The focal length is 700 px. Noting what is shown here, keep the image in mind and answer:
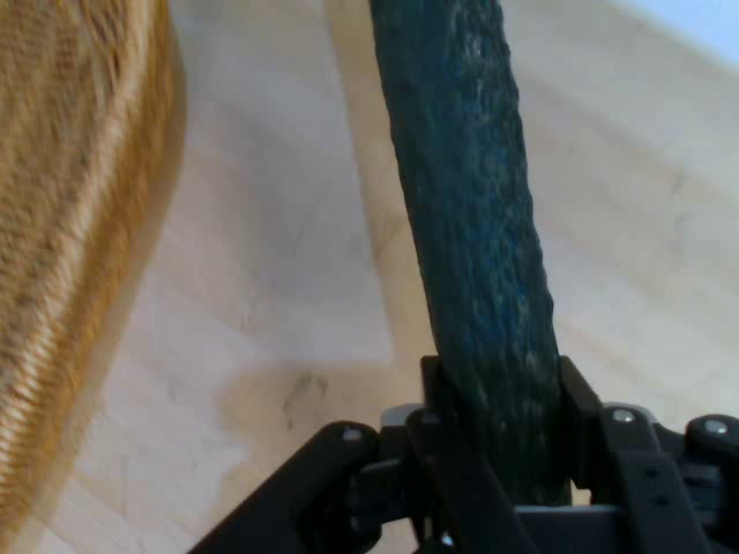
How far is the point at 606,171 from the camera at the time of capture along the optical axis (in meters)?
0.260

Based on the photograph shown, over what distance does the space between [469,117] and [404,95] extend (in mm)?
16

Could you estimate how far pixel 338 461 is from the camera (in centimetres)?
12.6

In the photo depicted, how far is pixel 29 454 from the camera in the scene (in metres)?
0.210

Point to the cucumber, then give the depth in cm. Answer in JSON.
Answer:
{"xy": [473, 230], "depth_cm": 15.5}

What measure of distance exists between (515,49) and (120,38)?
15.2 centimetres

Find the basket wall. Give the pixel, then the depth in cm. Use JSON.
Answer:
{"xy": [69, 230], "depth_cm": 19.4}

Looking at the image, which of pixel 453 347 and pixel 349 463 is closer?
pixel 349 463

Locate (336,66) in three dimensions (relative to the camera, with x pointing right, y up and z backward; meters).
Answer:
(-0.013, 0.083, -0.277)

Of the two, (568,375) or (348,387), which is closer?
(568,375)

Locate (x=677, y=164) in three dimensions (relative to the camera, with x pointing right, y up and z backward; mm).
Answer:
(112, 41, -258)

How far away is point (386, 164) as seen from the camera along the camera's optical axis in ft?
0.883

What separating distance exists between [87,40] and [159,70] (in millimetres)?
80

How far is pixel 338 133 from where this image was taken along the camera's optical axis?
0.894ft

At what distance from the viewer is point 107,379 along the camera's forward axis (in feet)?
0.861

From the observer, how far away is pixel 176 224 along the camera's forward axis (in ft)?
0.891

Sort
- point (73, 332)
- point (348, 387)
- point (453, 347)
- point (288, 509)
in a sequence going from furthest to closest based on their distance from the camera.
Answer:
point (348, 387) → point (73, 332) → point (453, 347) → point (288, 509)

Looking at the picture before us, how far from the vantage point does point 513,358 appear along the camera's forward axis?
155 millimetres

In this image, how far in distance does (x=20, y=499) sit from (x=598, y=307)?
0.205m
